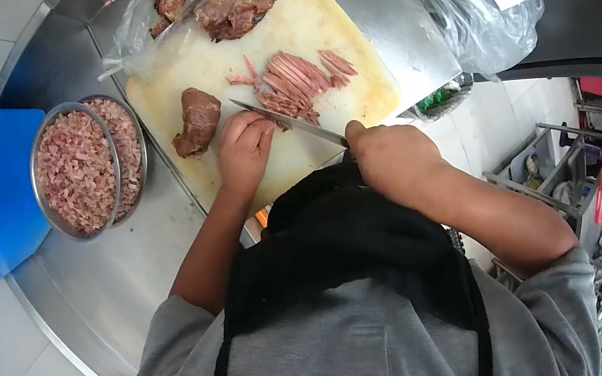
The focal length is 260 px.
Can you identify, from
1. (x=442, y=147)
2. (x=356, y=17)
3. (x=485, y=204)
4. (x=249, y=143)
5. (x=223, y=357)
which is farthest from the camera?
(x=442, y=147)

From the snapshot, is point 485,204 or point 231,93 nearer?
point 485,204

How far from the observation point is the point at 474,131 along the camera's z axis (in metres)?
1.267

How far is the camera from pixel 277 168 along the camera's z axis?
0.412m

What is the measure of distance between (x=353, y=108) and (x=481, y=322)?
349mm

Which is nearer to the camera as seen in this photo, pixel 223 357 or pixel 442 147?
pixel 223 357

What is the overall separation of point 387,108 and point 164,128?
379 mm

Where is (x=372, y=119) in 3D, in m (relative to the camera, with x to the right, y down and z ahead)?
(0.120, -0.113, 0.400)

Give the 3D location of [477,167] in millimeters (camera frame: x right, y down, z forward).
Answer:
(1129, -127, 1331)

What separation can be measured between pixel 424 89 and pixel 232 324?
0.488 metres

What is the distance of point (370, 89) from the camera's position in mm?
388

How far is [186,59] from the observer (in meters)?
0.344

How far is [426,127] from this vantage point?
130.1 centimetres

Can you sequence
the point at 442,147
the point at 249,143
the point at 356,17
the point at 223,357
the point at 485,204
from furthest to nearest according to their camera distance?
the point at 442,147
the point at 356,17
the point at 249,143
the point at 485,204
the point at 223,357

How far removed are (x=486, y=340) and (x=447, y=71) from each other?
47.7 centimetres

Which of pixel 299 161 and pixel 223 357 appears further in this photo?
pixel 299 161

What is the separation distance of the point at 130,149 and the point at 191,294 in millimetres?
253

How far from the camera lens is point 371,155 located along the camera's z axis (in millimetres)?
250

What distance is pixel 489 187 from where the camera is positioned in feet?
0.665

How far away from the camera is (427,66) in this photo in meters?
0.408

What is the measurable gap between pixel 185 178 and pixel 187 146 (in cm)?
7.4

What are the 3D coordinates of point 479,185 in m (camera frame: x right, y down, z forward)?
(0.177, -0.002, 0.206)

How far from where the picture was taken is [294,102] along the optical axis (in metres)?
0.377
